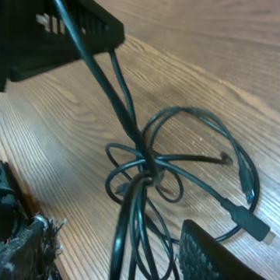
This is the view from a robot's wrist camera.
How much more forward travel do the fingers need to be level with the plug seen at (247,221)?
About 13.8 cm.
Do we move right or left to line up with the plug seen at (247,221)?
Right.
